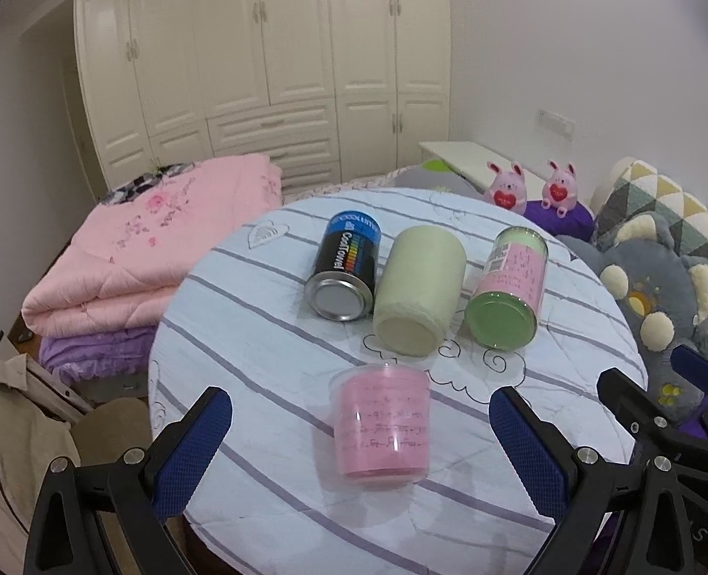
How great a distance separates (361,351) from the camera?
0.269 m

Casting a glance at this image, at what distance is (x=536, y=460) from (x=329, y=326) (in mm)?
237

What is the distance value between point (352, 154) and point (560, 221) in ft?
4.787

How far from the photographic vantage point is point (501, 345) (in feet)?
0.822

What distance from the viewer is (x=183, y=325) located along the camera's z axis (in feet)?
0.983

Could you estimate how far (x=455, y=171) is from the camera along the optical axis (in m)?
1.316

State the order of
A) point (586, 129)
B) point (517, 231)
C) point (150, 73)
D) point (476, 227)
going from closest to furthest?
point (517, 231)
point (476, 227)
point (586, 129)
point (150, 73)

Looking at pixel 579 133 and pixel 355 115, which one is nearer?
pixel 579 133

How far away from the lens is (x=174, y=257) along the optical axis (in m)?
0.703

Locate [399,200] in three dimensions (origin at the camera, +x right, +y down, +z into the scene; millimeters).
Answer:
(73, -141, 488)

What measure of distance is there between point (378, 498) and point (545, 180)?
150.4cm

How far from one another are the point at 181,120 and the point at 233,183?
0.902m

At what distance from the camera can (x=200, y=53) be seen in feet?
4.029

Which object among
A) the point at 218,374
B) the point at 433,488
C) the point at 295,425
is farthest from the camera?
the point at 218,374

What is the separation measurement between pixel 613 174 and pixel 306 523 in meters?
1.134

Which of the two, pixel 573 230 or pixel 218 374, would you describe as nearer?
pixel 218 374

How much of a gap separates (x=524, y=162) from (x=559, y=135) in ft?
0.955

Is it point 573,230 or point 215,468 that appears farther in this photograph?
point 573,230

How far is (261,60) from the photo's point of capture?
1.372 meters

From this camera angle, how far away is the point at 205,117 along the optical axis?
149.0cm

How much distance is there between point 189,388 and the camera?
0.786ft

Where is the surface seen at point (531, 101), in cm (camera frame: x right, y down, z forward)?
(83.2, -89.3, 111.1)

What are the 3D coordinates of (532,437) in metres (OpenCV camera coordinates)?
(0.052, 0.043, 0.073)
